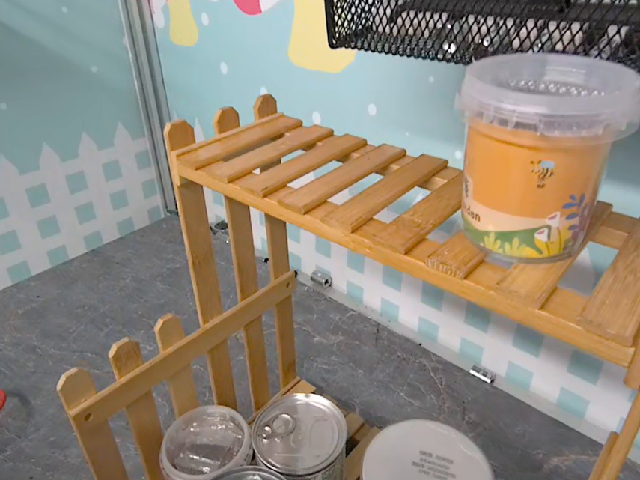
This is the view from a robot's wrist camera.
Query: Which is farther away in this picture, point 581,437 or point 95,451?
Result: Point 581,437.
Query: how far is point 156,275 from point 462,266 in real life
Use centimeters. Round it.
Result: 61cm.
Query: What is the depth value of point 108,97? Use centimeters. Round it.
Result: 82cm.
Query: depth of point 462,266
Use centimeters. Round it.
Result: 22cm.
